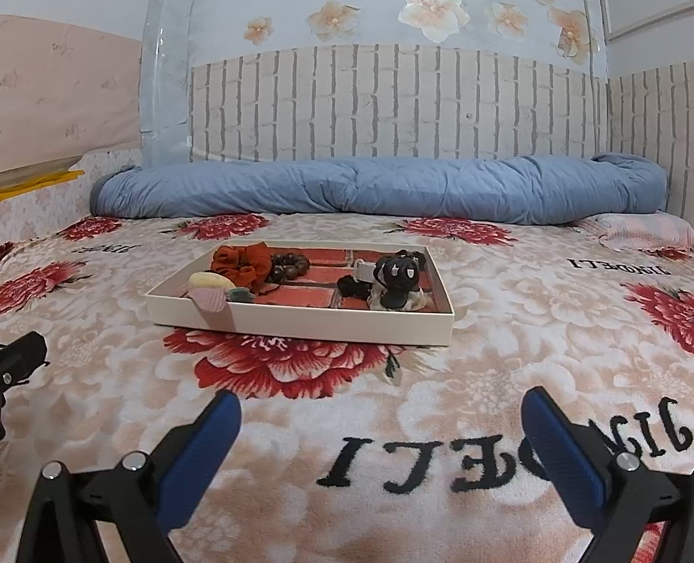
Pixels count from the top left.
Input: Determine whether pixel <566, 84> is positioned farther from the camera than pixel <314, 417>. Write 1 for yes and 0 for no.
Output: 1
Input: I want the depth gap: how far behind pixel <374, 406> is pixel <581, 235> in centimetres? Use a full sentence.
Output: Along the viewing axis, pixel <581, 235> lies beyond pixel <374, 406> by 51.8 centimeters.
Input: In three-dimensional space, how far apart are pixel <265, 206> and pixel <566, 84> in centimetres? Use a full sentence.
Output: Taking depth into account, pixel <265, 206> and pixel <566, 84> are 128.3 centimeters apart.
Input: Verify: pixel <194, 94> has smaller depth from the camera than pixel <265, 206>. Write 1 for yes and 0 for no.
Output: 0
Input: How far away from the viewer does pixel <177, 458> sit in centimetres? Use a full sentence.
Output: Relative to the camera, pixel <177, 458> sits at a depth of 7.0 centimeters.
